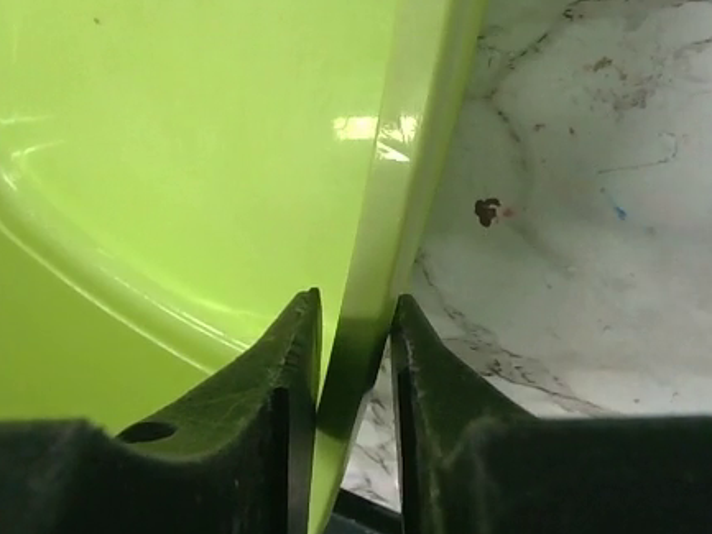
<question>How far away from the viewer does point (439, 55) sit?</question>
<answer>Approximately 104 mm.</answer>
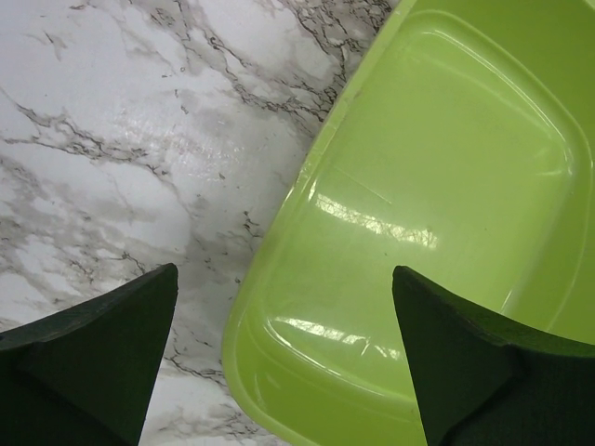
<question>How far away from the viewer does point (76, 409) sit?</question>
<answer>Approximately 82 mm.</answer>
